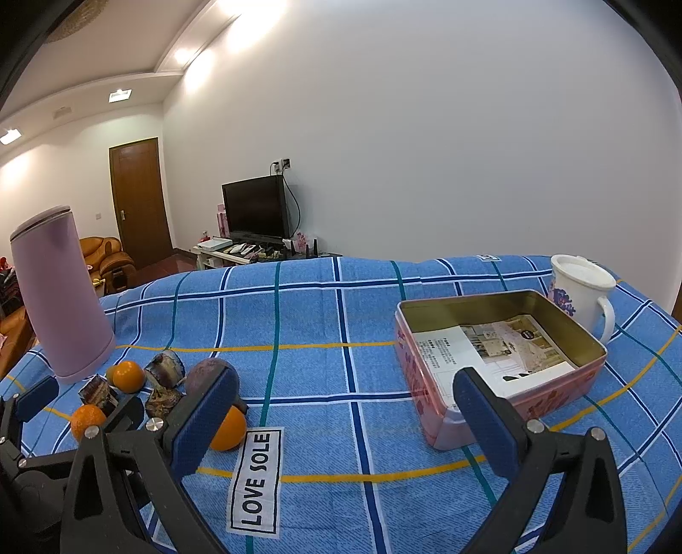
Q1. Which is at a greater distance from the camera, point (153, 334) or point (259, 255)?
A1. Point (259, 255).

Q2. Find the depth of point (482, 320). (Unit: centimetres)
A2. Approximately 29.4 cm.

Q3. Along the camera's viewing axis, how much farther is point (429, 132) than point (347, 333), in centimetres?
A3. Approximately 74.1 cm.

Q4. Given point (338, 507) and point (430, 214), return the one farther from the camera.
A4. Point (430, 214).

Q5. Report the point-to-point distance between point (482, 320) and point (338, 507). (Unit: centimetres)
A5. Approximately 26.5 cm.

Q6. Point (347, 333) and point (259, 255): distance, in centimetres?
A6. Approximately 152.6 cm.

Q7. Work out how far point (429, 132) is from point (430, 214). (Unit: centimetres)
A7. Approximately 42.1 cm.

